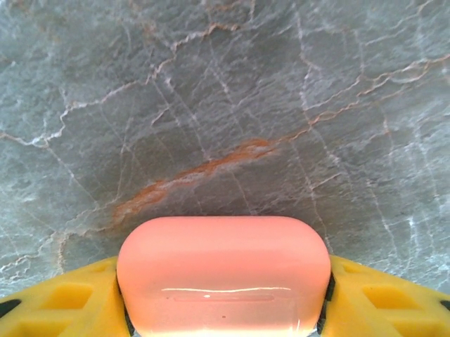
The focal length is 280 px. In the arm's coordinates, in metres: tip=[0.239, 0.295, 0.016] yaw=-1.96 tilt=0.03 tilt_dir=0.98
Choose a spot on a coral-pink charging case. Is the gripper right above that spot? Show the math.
Coral-pink charging case: at (197, 275)
Where the gripper would land: (228, 269)
Gap right in the image ≈ -0.008 m
Gap up in the image ≈ 0.019 m (measured in the arm's xy plane; from this camera angle, the point appears below the landing spot)
Image right, in the arm's axes = (cos(yaw), sin(yaw)) = (cos(-1.96), sin(-1.96)) = (-0.379, -0.925)
Image up, in the arm's axes = (-sin(yaw), cos(yaw)) = (0.925, -0.379)
Move = gap right · image right + gap up · image up = -0.008 · (-0.379, -0.925) + 0.019 · (0.925, -0.379) = (0.021, 0.000) m
New position = tip + move = (0.239, 0.295) + (0.021, 0.000) = (0.260, 0.295) m
Length of the move = √(0.021² + 0.000²) = 0.021 m
Lined up (within 0.02 m)? 0.021 ≥ 0.02, so no
